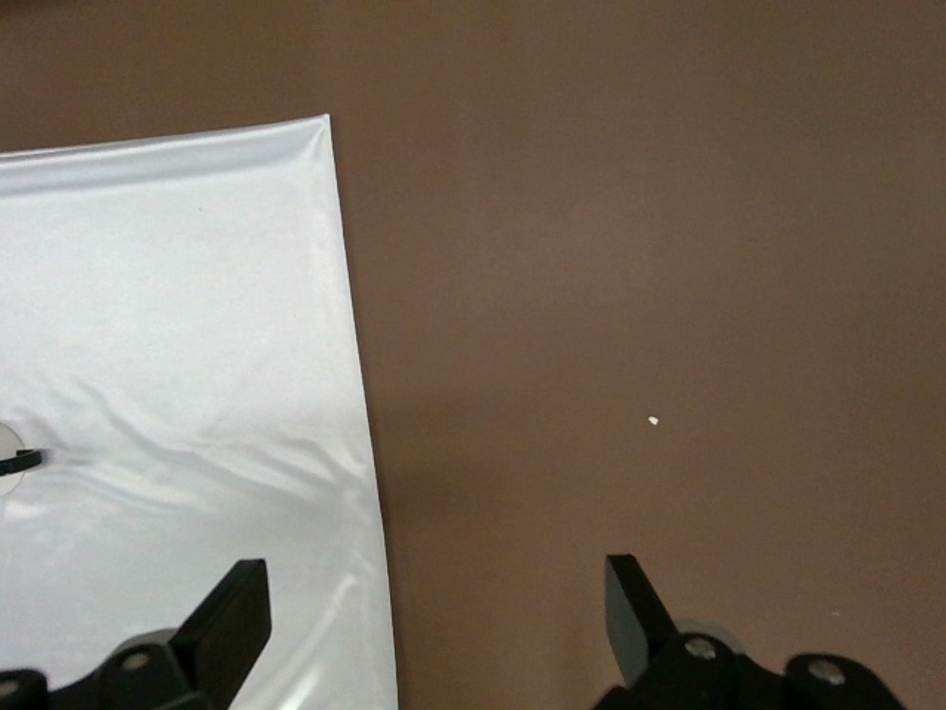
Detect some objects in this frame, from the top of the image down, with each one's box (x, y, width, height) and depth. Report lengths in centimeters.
- white fabric sheet: [0, 117, 396, 593], 61.6 cm
- white round object: [0, 425, 25, 72], 61.4 cm

